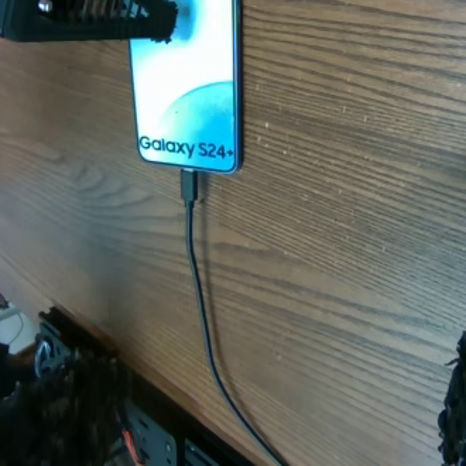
Compared with the fingertips, the phone at [187, 84] sits off to the side by 63 millimeters to the left.
The fingertips would draw even with the phone at [187, 84] after a forward move of 223 millimeters.
On the wrist cam picture, the phone at [187, 84] is away from where the fingers aim, vertically, by 23 millimeters up.
